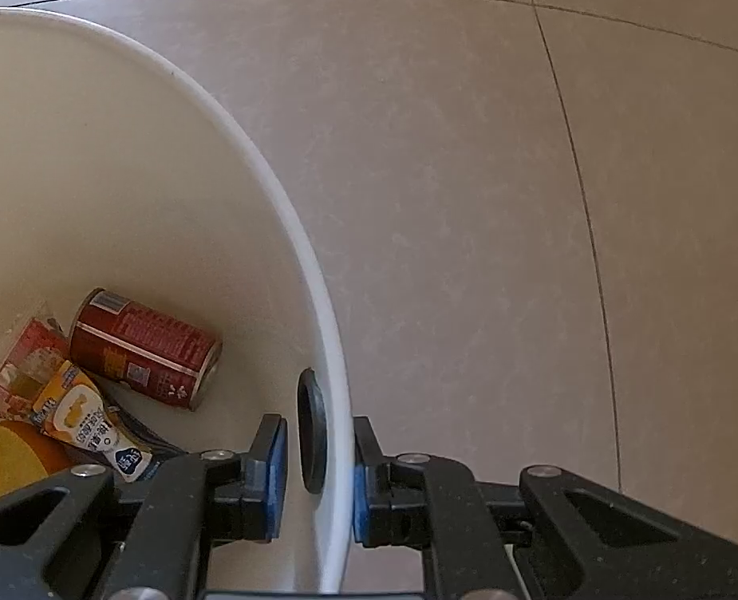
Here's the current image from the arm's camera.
Q: What's the range from the camera to the spot at pixel (441,302)? (in inches) Answer in a sentence.
A: The spot at pixel (441,302) appears at a camera distance of 18.0 inches.
Q: Would the spot at pixel (524,5) be more than 40 inches from the camera in this shot? Reply YES or NO.
A: NO.
Q: Judging from the image, how far is the spot at pixel (441,302) from the spot at pixel (547,155)? (in inches) Answer in a sentence.
A: The direct distance between the spot at pixel (441,302) and the spot at pixel (547,155) works out to 6.7 inches.
